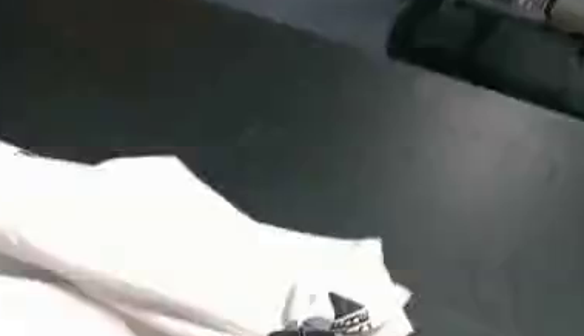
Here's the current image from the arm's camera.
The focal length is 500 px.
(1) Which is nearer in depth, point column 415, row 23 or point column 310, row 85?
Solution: Point column 310, row 85.
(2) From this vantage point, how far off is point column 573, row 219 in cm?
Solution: Approx. 38.8cm.
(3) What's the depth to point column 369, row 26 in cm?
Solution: Approx. 303.6cm.
